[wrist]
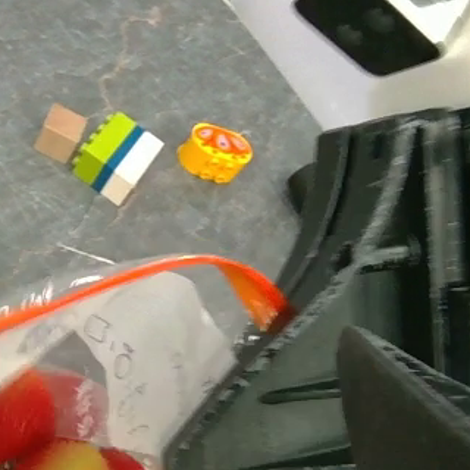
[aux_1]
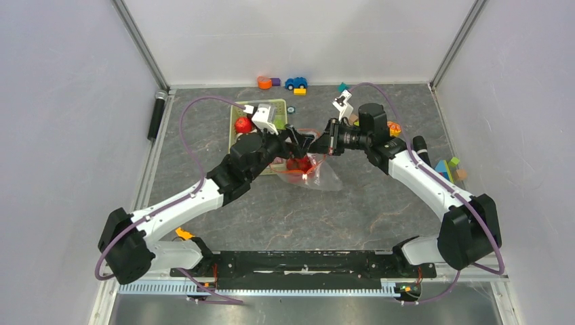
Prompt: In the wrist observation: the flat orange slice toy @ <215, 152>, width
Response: approximately 0.060 metres

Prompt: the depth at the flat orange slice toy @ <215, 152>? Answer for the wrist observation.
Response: approximately 0.580 metres

